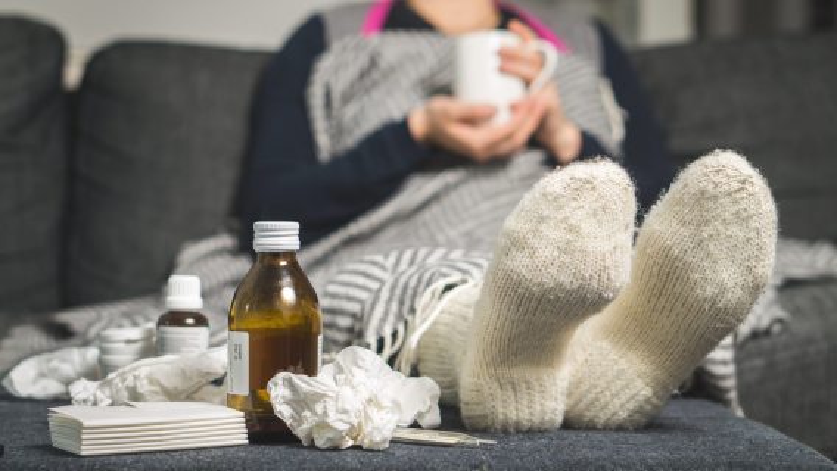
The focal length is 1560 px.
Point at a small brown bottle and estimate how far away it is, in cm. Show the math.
Location: (271, 327)
Edge pixels: (260, 439), (283, 221)
Apparent size = sqrt((283 - 260)^2 + (439 - 221)^2) = 219 px
Real size: about 15.6 cm
Distance = focal length * real size / apparent size = 1560 * 15.6 / 219 = 111.1 cm
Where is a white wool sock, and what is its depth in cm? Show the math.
Location: (675, 295)
Edge pixels: (590, 427), (755, 171)
Apparent size = sqrt((755 - 590)^2 + (427 - 171)^2) = 305 px
Real size: about 22.9 cm
Distance = focal length * real size / apparent size = 1560 * 22.9 / 305 = 117.1 cm
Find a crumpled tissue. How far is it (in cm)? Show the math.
Location: (352, 402)
Edge pixels: (271, 402), (438, 401)
Apparent size = sqrt((438 - 271)^2 + (402 - 401)^2) = 167 px
Real size: about 11.6 cm
Distance = focal length * real size / apparent size = 1560 * 11.6 / 167 = 108.4 cm
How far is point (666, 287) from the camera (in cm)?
117.7
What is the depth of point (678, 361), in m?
1.188
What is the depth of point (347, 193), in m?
1.703
